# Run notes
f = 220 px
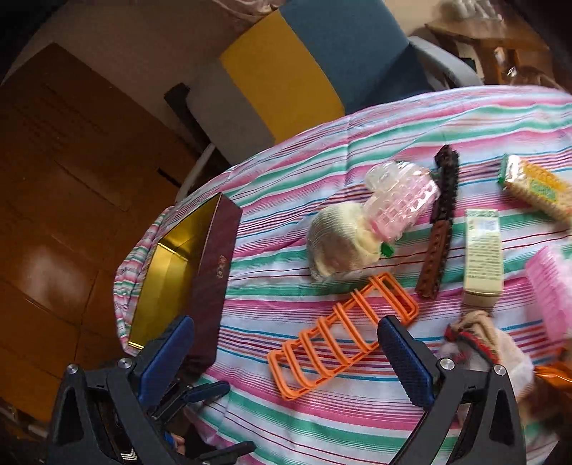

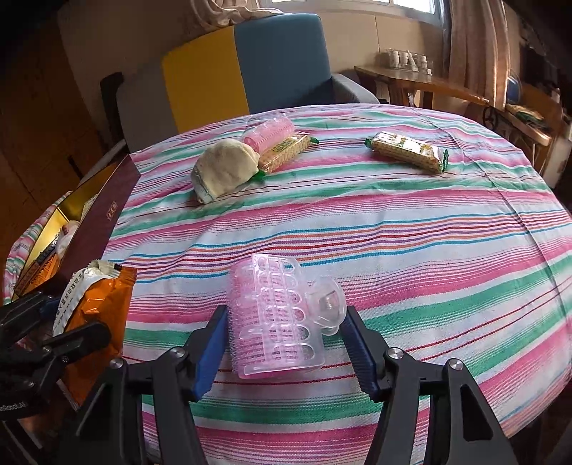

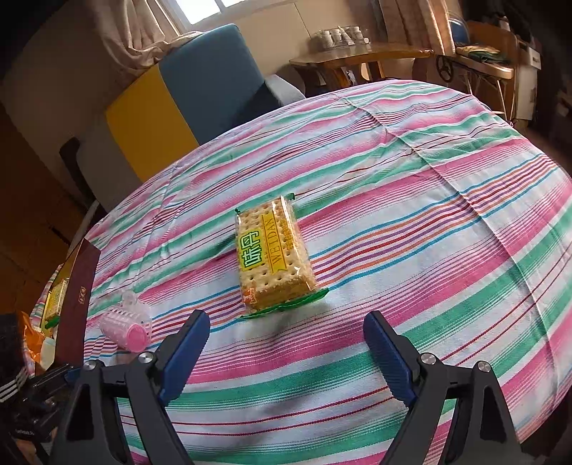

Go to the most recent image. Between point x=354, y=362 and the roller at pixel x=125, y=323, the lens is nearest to point x=354, y=362.
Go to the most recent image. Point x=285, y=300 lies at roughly 13.7cm from the camera.
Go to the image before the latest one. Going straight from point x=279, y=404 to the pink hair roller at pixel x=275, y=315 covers 5.2cm.
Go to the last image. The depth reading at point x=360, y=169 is 19.3cm.
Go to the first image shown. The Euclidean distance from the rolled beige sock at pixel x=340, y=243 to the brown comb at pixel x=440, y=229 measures 8.6cm.
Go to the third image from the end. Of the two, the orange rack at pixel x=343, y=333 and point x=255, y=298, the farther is point x=255, y=298.
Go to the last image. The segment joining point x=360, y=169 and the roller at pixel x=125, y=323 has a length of 26.4cm.
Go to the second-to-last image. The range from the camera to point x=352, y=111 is 33.6cm.
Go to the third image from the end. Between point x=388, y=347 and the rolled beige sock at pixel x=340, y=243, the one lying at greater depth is the rolled beige sock at pixel x=340, y=243.
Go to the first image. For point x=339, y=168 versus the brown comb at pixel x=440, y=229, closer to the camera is the brown comb at pixel x=440, y=229.
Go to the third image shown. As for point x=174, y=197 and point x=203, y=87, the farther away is point x=203, y=87.
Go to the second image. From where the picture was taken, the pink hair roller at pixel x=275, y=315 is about 9.9cm away.
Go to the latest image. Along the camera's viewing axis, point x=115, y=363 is 16.6cm out.
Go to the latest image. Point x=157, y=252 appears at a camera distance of 24.6cm.
